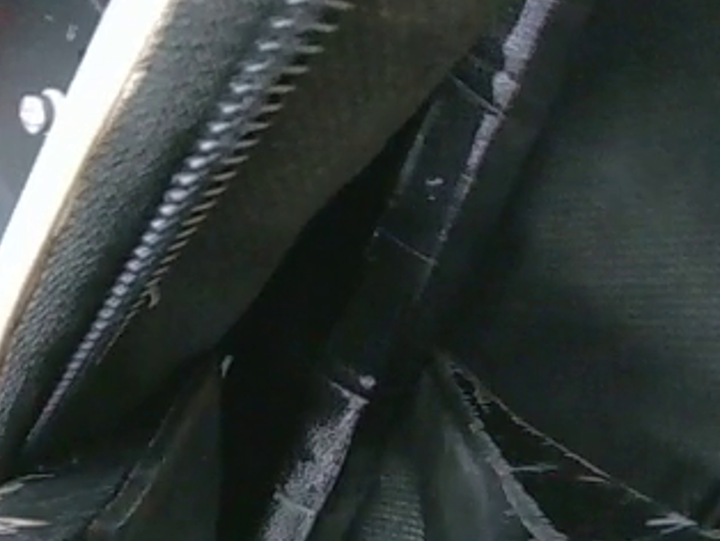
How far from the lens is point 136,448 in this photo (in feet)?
0.321

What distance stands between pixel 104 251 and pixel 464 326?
0.267 feet

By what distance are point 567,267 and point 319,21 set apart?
0.249 feet

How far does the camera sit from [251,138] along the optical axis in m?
0.099

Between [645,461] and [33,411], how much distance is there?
0.316 ft

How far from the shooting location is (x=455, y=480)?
10.3cm

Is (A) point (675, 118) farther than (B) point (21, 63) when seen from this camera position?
No

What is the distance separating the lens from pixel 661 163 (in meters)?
0.138

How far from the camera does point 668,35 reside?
0.441ft

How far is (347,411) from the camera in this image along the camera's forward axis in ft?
0.494

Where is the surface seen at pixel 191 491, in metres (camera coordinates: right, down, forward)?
(-0.021, 0.027, 0.110)

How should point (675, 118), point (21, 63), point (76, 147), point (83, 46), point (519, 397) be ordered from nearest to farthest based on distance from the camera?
1. point (76, 147)
2. point (675, 118)
3. point (519, 397)
4. point (83, 46)
5. point (21, 63)

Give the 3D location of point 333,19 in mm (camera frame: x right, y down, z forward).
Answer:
(-3, -26, 92)

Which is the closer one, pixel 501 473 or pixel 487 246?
pixel 501 473

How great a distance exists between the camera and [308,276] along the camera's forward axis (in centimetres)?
14.7

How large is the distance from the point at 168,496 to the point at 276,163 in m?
0.040

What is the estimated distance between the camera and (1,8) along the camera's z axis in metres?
0.242

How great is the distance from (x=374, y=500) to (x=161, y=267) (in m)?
0.076

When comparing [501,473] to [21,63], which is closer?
[501,473]

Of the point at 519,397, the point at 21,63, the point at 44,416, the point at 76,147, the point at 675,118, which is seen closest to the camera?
the point at 76,147

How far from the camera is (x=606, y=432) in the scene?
0.151m

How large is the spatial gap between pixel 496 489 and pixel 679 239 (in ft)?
0.221

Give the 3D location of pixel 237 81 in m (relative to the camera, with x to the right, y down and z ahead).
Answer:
(-0.012, -0.019, 0.089)
